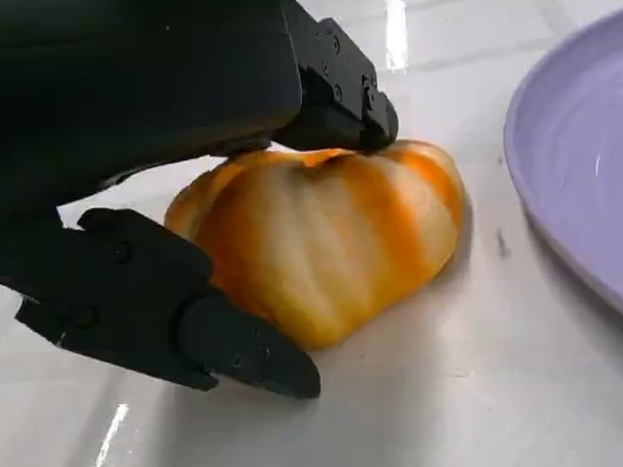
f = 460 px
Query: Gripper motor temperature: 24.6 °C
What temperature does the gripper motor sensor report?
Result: 24.6 °C
Query: Tell me how far into the scene the bread at (321, 238) sits, measured from the camera. Give it in centimeters. Round it.
Result: About 13 cm.
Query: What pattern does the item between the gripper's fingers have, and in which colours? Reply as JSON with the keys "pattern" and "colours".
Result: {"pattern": "stripes", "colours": ["orange", "cream"]}
Query: Kindly provide the distance between the spot at pixel (164, 387) and the bread at (321, 238). Give it in centimeters. Round it.
Result: About 8 cm.
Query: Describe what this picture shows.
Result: A black robotic gripper is reaching around a bread-like item on a pale tiled surface, with part of a purple dish at the right.
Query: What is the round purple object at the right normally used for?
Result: It is normally used for holding or serving food.
